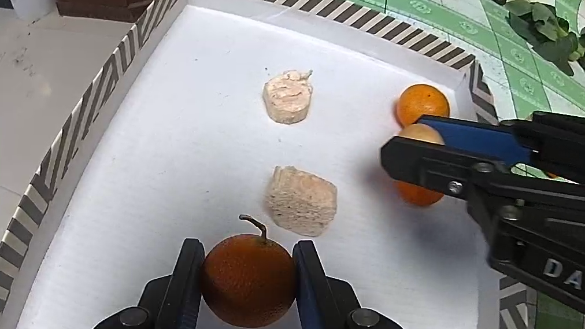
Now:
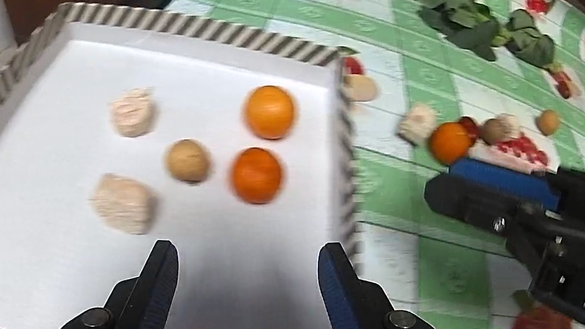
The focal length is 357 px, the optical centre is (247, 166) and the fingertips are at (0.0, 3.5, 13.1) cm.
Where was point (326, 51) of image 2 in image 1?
[463, 54]
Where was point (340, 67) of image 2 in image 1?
[473, 72]
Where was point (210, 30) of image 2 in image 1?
[356, 16]
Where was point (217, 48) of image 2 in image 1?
[359, 35]
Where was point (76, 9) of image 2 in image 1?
out of view
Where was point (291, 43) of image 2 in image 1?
[431, 41]
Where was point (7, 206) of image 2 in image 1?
[141, 196]
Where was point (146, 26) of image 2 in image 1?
[284, 1]
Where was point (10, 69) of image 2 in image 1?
[137, 32]
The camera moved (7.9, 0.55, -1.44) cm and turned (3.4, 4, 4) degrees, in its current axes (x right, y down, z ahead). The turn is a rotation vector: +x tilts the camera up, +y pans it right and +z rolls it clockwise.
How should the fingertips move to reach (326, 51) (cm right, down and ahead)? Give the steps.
Match in image 1: (463, 54)
Lens distortion: too large to triangulate
Depth by eye ≈ 24.8 cm
Right of the camera ≈ 5.9 cm
Down from the camera ≈ -8.5 cm
From the fingertips = (right, down, depth) - fingertips = (5.9, -8.5, 24.8) - (0.0, 3.5, 13.1) = (5.9, -12.0, 11.7) cm
Between the fingers? no
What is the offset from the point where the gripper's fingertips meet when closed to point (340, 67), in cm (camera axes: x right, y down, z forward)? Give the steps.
Match in image 1: (473, 72)
Lens distortion: too large to triangulate
Depth by eye ≈ 24.4 cm
Right of the camera ≈ 6.8 cm
Down from the camera ≈ -7.1 cm
From the fingertips = (right, down, depth) - fingertips = (6.8, -7.1, 24.4) - (0.0, 3.5, 13.1) = (6.8, -10.6, 11.3) cm
Between the fingers? no
